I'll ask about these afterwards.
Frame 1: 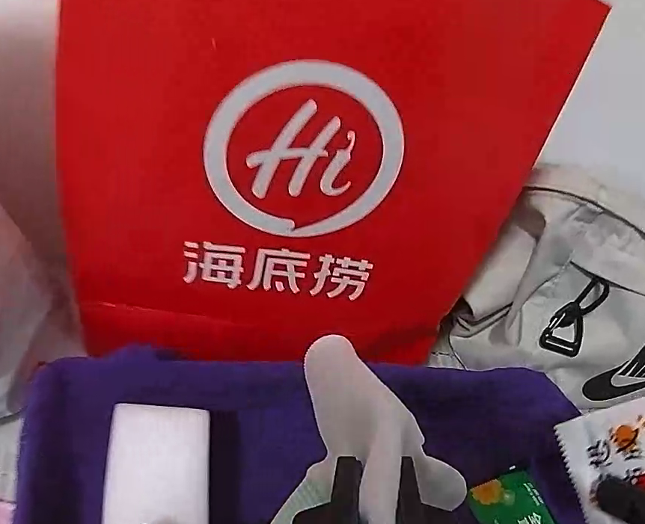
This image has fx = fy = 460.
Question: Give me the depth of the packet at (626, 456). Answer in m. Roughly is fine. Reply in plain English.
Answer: Around 0.16 meters.

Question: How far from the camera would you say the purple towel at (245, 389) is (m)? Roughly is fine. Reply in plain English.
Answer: Roughly 0.25 meters.

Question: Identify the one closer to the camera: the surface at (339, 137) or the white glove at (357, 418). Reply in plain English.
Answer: That's the white glove at (357, 418).

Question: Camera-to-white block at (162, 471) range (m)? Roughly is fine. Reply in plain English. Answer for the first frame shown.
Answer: 0.19 meters, roughly.

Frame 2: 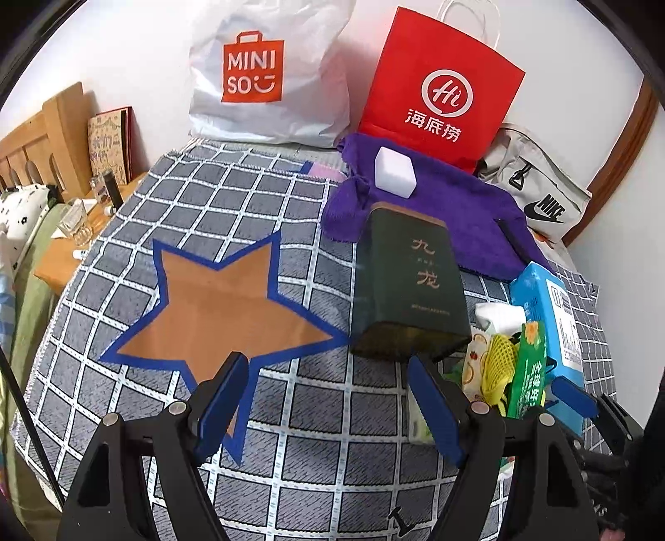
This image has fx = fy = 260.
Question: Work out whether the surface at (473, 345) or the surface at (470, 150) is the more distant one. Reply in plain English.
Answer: The surface at (470, 150) lies farther out.

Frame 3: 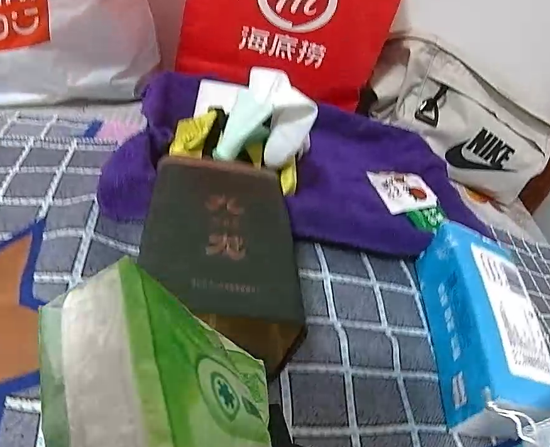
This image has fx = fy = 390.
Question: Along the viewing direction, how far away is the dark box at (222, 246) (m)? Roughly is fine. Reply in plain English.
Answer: Its depth is about 0.18 meters.

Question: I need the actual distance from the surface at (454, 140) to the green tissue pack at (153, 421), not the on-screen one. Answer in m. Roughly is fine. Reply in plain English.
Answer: approx 0.53 meters

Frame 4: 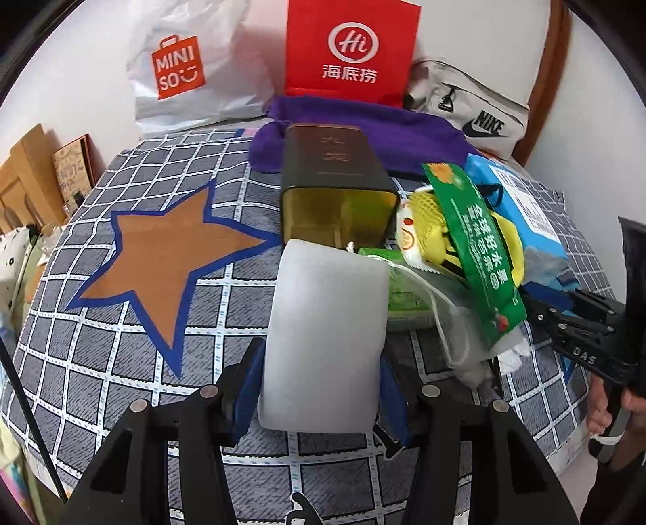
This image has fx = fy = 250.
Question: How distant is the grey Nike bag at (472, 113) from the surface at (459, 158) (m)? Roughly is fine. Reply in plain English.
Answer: The distance is about 0.16 meters.

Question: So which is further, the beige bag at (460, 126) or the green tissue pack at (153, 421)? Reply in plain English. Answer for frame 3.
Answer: That would be the beige bag.

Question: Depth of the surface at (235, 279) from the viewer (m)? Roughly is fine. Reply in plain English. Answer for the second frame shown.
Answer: Estimated at 0.21 meters.

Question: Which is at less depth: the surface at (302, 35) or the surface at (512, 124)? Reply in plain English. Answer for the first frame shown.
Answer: The surface at (302, 35) is the nearer one.

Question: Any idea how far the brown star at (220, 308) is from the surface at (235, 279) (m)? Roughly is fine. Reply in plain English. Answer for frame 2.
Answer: Close to 0.03 meters.

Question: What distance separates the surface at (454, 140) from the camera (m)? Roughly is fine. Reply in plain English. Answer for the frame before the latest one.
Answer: About 0.49 meters from the camera.

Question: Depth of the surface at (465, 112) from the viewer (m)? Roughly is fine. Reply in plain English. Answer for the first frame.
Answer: Roughly 0.19 meters.

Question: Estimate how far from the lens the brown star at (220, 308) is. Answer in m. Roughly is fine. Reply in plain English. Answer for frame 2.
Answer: 0.19 meters or so.

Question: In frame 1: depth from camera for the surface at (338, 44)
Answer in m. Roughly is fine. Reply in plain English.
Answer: 0.17 meters.

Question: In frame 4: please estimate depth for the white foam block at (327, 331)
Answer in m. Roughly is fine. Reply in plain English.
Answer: I'd say 0.10 meters.

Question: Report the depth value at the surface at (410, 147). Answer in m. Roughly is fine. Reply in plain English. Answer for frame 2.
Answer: It's 0.37 meters away.

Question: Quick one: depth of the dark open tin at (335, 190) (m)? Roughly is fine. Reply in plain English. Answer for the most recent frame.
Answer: The dark open tin at (335, 190) sits about 0.15 meters away.

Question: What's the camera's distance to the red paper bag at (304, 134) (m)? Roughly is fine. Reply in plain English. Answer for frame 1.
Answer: Depth: 0.19 meters.

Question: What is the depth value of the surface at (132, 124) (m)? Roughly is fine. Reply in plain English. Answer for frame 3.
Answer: About 0.36 meters.

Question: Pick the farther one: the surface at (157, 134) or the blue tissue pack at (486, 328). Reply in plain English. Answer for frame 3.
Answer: The farther one is the surface at (157, 134).

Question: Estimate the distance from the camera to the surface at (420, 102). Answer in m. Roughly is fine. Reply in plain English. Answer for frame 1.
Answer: About 0.19 meters.

